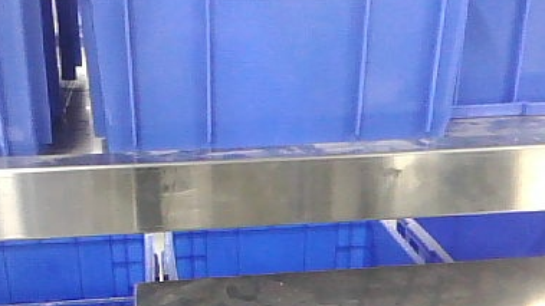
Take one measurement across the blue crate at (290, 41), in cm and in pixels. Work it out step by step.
Actual span ≈ 32.9 cm
Endpoints: (86, 47), (462, 37)
Apparent span = √((462 - 86)² + (47 - 37)²) = 376 px
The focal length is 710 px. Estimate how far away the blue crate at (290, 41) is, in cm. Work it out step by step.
Distance = focal length × actual span / apparent span = 710 × 32.9 / 376 = 62.1 cm
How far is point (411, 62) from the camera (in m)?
0.629
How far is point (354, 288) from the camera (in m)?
0.579
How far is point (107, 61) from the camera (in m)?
0.615
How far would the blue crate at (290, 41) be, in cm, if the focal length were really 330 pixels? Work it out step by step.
Distance = focal length × actual span / apparent span = 330 × 32.9 / 376 = 28.9 cm
